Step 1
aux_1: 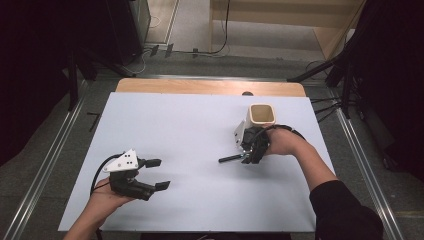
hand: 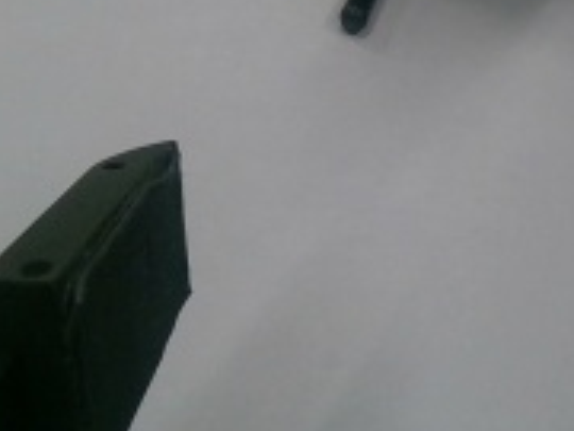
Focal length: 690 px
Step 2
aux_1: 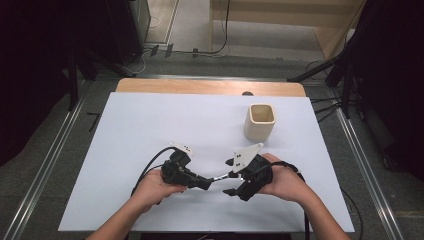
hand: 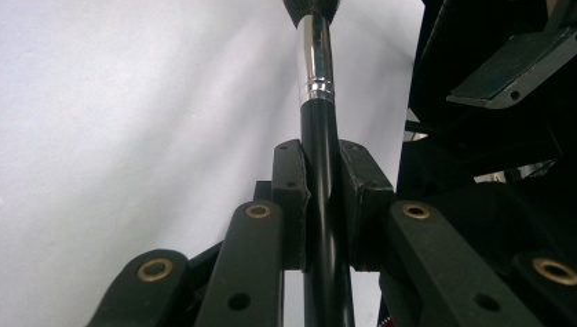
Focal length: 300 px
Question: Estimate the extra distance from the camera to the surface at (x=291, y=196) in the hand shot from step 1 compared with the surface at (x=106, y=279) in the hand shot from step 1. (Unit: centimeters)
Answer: 15 cm

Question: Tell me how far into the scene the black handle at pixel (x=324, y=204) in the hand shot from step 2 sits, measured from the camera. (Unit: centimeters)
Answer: 8 cm

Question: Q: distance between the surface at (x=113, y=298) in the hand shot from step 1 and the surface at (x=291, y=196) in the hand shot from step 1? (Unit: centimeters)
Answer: 15 cm

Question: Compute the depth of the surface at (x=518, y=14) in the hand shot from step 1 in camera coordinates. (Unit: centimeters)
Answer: 30 cm

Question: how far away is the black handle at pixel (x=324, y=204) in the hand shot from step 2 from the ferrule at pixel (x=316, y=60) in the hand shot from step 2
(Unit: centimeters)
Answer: 5 cm

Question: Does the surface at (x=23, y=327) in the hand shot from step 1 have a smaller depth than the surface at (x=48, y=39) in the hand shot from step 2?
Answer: yes

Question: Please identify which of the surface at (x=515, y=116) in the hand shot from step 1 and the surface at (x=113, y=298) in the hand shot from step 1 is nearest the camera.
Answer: the surface at (x=113, y=298) in the hand shot from step 1

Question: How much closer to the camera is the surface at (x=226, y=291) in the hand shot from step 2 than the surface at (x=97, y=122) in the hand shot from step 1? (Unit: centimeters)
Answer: 19 cm

